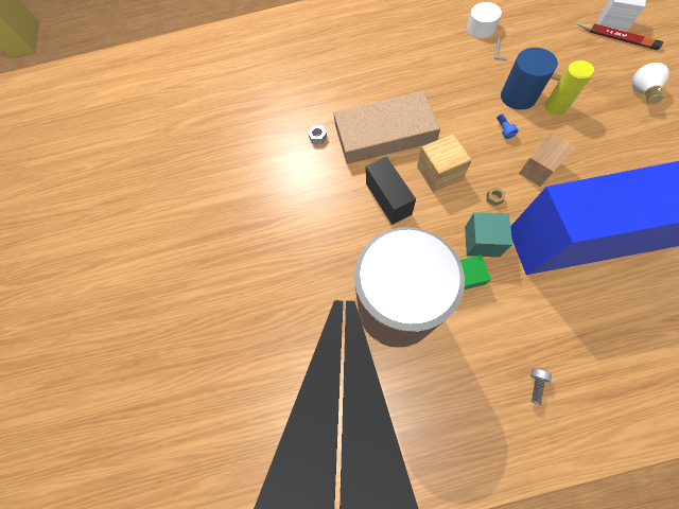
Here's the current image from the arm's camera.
camera range to the can near (406, 285) (inches): 8.9
farther object (the spot at pixel (460, 460) | the nut near (498, 194)): nut near (498, 194)
the nut near (498, 194) distance from the can near (406, 285) (inches): 8.0
distance from camera to the bolt near (539, 384) (inches): 11.3
far object the block near (474, 271) vs the spot at pixel (164, 205): spot at pixel (164, 205)
greater camera distance (the spot at pixel (634, 97), the cube near (488, 234)): spot at pixel (634, 97)
the bolt near (539, 384) / the block near (474, 271) distance (inches): 4.2
the spot at pixel (488, 456) camera depth (inches): 11.0
